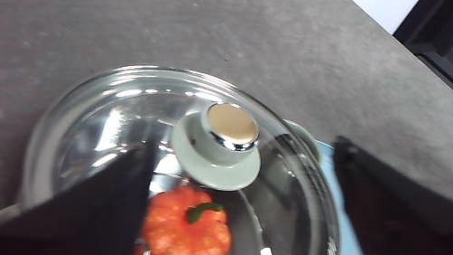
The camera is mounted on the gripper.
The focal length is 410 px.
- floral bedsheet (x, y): Not found.
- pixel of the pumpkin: (183, 235)
